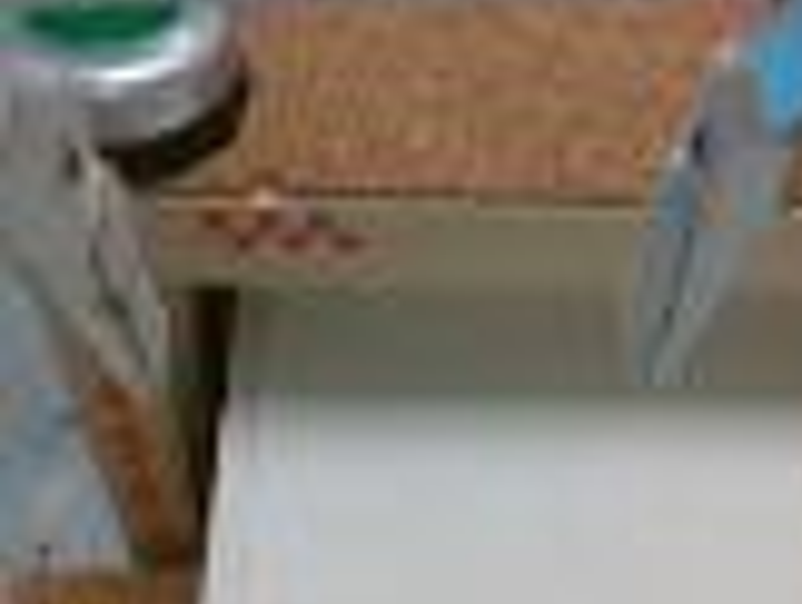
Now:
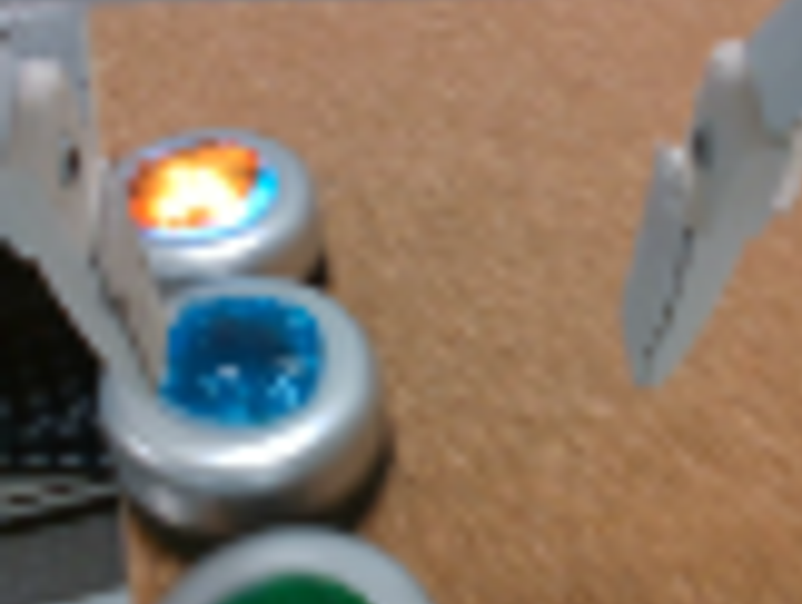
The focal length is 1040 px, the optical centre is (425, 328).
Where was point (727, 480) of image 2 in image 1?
[494, 38]
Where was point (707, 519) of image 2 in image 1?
[466, 56]
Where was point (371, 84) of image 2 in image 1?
out of view
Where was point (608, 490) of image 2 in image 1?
[405, 25]
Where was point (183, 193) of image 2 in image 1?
out of view
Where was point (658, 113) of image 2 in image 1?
out of view
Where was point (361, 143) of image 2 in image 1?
out of view
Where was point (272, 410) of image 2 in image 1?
out of view
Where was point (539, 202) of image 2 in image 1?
out of view
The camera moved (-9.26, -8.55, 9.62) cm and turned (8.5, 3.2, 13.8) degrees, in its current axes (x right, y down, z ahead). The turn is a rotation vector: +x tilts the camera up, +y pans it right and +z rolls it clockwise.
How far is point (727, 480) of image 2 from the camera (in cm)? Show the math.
In image 1: (494, 38)
Lens distortion: small
Corrected for the turn = (494, 38) rotated by (-8.5, -3.2, -13.8) degrees = (384, 197)
Shift in x = 384 − 727 = -343 px
Pixels from centre = 384 − 425 = -41 px
Depth = (focal length × move right − pixels from centre × move ahead) / shift = (1040 × (-9.26) − (-41) × 9.62) / (-343) = (-9630.4 − (-394.42)) / (-343) = -9235.98 / (-343) = 26.9 cm
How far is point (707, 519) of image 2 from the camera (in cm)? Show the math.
In image 1: (466, 56)
Lens distortion: small
Corrected for the turn = (466, 56) rotated by (-8.5, -3.2, -13.8) degrees = (362, 219)
Shift in x = 362 − 707 = -345 px
Pixels from centre = 362 − 425 = -63 px
Depth = (focal length × move right − pixels from centre × move ahead) / shift = (1040 × (-9.26) − (-63) × 9.62) / (-345) = (-9630.4 − (-606.06)) / (-345) = -9024.34 / (-345) = 26.2 cm
